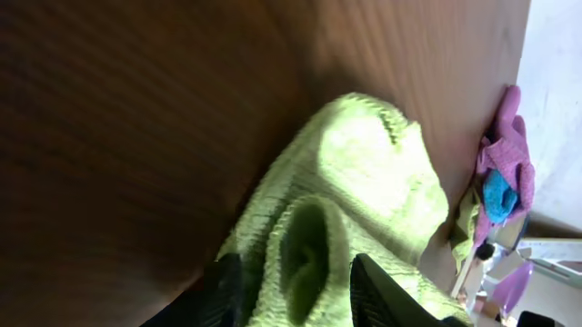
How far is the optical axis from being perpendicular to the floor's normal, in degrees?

38°

